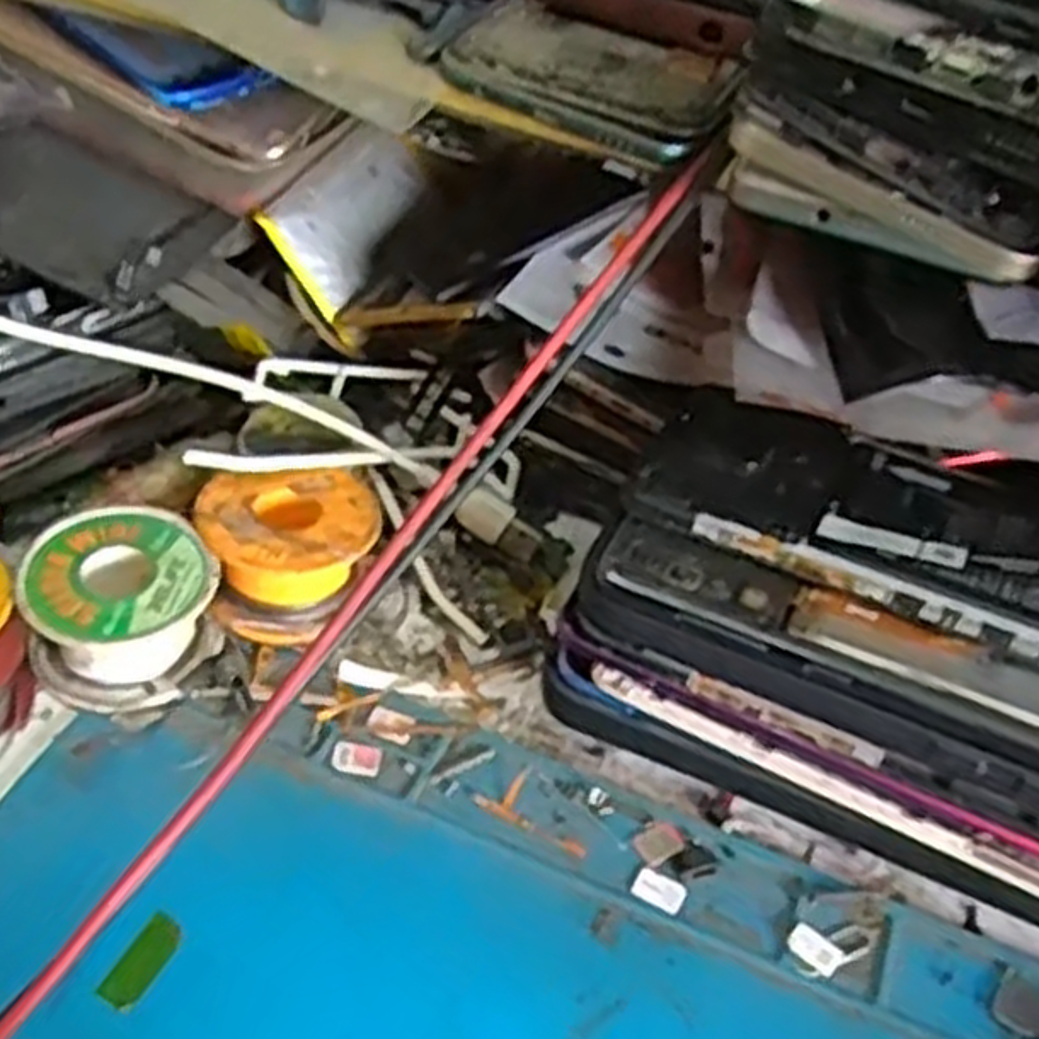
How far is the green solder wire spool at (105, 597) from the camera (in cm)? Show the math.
Edges: (14, 580), (220, 580)
True size ≈ 5.9 cm
Apparent size = 220 − 14 = 206 px
Focal length ≈ 1250 px
Distance from the camera = focal length × true size / apparent size = 1250 × 5.9 / 206 = 35.8 cm
